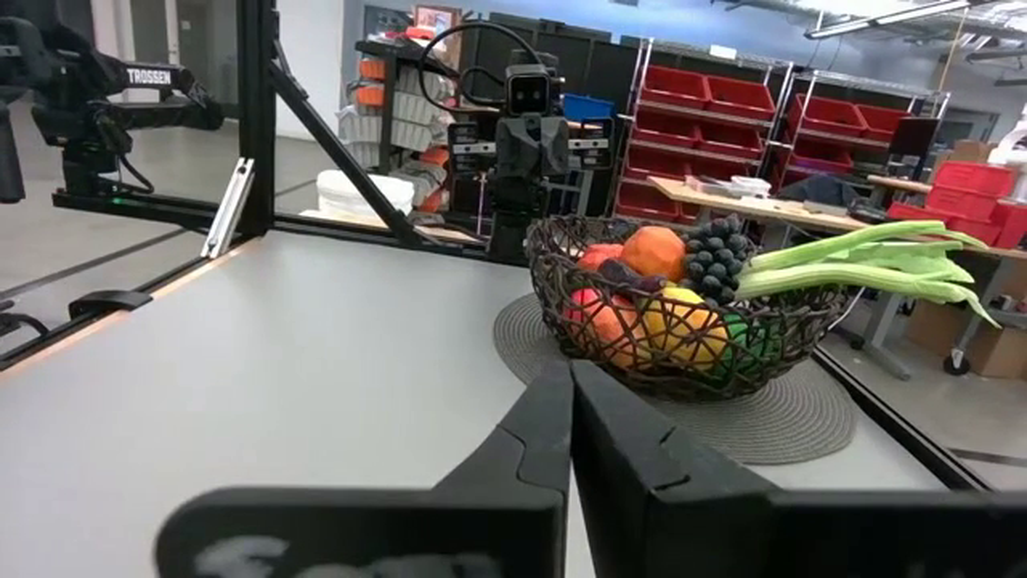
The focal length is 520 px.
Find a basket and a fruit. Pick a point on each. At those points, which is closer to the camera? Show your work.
Basket: at (694, 352), depth ≈ 41.6 cm
Fruit: at (653, 248), depth ≈ 54.1 cm
Depths: 41.6 < 54.1
Closer to the camera: basket
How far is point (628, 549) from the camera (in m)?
0.067
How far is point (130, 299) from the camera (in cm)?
48.3
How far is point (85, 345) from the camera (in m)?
0.409
